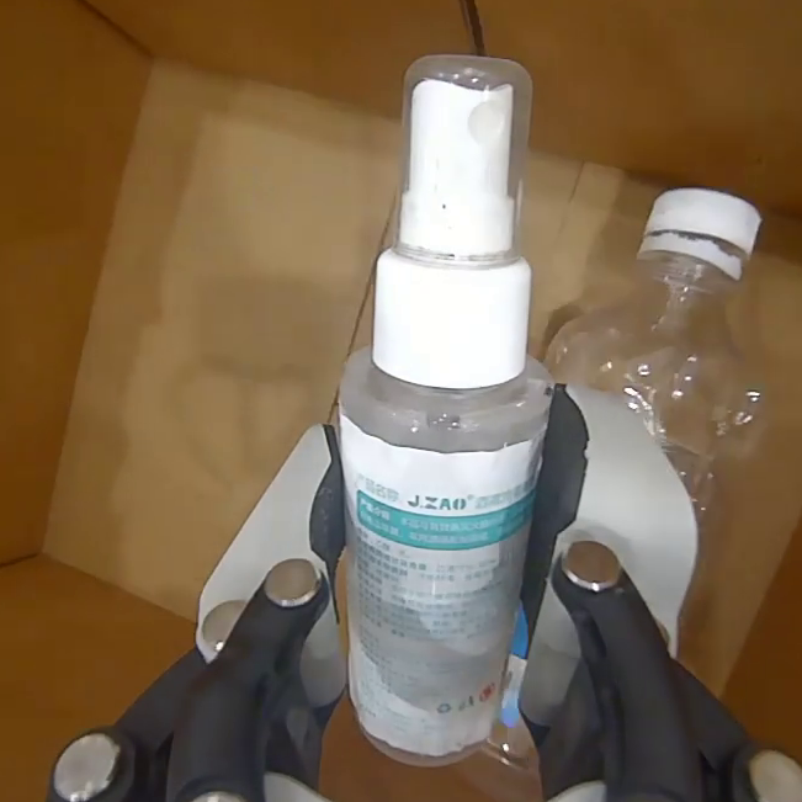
Prompt: Tap the white cap at column 701, row 224 on its right side, camera view. Does the white cap at column 701, row 224 end up farther or closer, relative to the white-capped spray bottle at column 445, row 405?
Response: Closer.

Prompt: Is a left pan the correct fix for the white cap at column 701, row 224 being off-centre?
Response: No.

Prompt: After mirroring the image left-to-right, which would appear higher, the white-capped spray bottle at column 445, row 405 or the white cap at column 701, row 224?
Response: The white cap.

